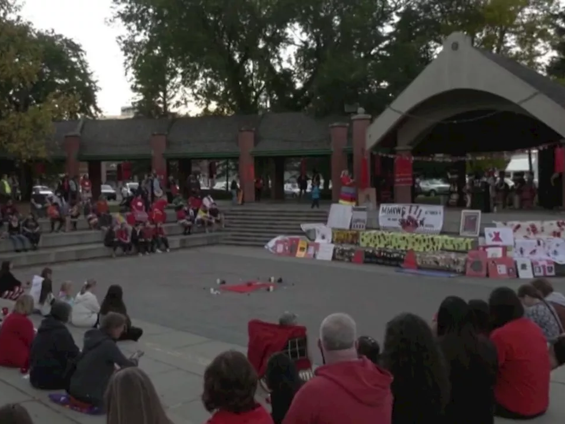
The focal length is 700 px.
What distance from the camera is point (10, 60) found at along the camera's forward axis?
86.2ft

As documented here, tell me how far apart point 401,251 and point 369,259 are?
1.19 metres

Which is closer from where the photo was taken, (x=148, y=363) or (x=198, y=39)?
(x=148, y=363)

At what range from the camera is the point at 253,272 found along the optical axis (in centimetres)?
2027

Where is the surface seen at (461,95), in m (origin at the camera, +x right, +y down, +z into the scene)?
(7.16, -4.65, 28.00)

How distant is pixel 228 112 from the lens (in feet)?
153

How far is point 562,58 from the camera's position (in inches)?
1679

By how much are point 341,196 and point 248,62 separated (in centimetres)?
1837

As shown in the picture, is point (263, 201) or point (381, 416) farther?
point (263, 201)

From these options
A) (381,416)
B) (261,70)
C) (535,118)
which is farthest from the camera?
(261,70)

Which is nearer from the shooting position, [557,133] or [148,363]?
[148,363]

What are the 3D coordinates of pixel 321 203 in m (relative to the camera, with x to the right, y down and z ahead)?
(1.93, -0.43, 34.97)

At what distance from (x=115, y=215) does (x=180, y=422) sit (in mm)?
20098

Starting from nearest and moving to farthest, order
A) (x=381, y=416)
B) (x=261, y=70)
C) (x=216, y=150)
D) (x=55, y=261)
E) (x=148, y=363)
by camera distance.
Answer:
(x=381, y=416) < (x=148, y=363) < (x=55, y=261) < (x=216, y=150) < (x=261, y=70)

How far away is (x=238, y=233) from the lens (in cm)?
2867

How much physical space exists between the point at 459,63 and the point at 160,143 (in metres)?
16.8

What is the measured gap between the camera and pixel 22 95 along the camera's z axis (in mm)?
44122

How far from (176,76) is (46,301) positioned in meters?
32.4

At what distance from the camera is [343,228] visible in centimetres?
2405

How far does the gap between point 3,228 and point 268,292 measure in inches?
439

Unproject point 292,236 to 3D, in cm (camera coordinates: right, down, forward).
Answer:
(36, 92, 2633)

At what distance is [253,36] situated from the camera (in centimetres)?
4178

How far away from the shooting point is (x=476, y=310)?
20.1 feet
